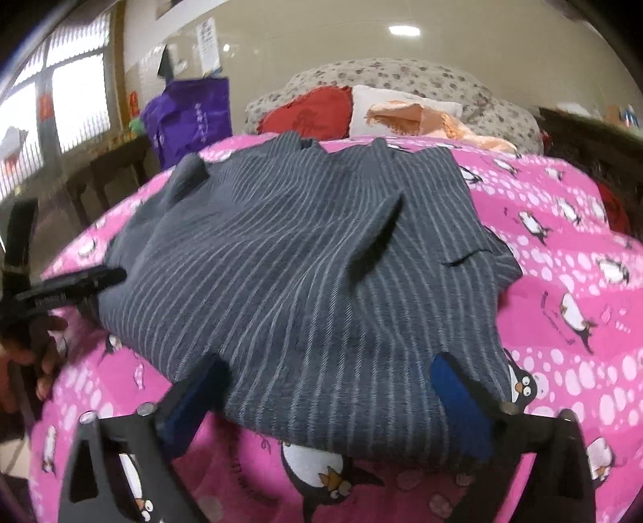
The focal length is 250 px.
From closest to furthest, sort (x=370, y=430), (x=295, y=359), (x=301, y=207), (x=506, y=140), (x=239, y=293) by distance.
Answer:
(x=370, y=430)
(x=295, y=359)
(x=239, y=293)
(x=301, y=207)
(x=506, y=140)

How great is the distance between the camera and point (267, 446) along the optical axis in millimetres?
98

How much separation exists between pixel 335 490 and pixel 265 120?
1091 mm

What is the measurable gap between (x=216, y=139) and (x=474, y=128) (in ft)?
2.987

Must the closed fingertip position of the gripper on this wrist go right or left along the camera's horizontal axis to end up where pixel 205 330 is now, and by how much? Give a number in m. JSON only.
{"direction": "left", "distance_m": 0.063}

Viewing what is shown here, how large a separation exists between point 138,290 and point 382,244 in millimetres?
169

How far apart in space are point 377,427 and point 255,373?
0.059 meters

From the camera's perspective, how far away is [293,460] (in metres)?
0.094

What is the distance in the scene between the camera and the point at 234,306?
12.8cm

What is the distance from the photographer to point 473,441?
6.0 centimetres

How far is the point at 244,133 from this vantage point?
3.312 ft

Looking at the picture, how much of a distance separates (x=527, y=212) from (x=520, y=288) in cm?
14.1

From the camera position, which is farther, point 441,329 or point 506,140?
point 506,140

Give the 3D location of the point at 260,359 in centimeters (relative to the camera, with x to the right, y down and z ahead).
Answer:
(-2.9, 3.4, 10.9)

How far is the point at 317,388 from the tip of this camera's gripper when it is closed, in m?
0.031

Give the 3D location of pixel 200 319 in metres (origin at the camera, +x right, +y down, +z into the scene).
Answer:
(-0.066, 0.018, 0.122)

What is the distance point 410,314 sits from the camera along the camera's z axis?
0.124m

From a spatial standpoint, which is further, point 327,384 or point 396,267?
point 396,267

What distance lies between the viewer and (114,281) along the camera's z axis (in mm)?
173

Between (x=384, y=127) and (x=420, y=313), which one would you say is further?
(x=384, y=127)

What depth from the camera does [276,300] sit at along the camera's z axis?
0.131 metres

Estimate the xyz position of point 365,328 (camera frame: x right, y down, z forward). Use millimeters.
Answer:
(20, 20, 113)

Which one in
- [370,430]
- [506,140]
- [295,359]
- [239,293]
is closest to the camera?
[370,430]

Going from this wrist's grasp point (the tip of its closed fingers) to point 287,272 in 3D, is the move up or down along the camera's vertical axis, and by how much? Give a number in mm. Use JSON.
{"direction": "up", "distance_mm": 44}

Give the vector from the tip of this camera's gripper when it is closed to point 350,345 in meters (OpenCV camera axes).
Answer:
(0.011, -0.009, -0.019)

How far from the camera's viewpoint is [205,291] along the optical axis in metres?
0.131

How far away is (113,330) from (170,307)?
7.5 centimetres
